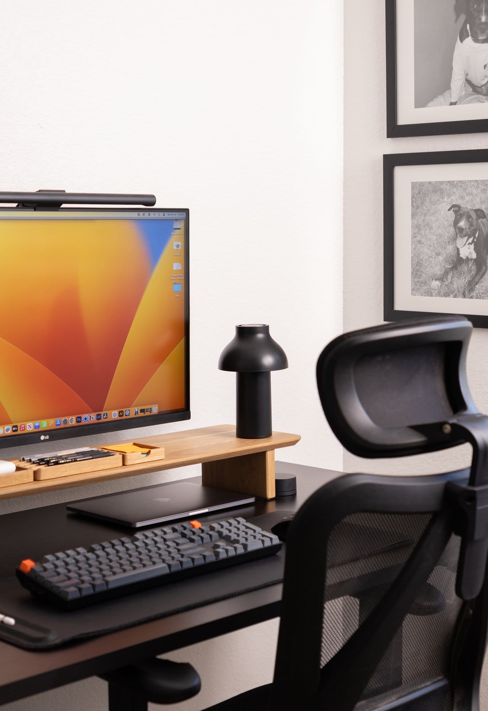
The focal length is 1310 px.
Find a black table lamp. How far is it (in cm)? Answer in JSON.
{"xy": [252, 376], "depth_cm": 248.6}
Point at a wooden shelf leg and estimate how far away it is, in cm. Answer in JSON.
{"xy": [242, 474], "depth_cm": 249.4}
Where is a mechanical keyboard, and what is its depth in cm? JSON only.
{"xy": [143, 560], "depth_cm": 199.3}
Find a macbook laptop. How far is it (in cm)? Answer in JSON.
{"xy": [158, 504], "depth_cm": 236.1}
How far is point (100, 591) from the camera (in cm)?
191.8
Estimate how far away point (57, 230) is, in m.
2.237
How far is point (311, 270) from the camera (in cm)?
304.1
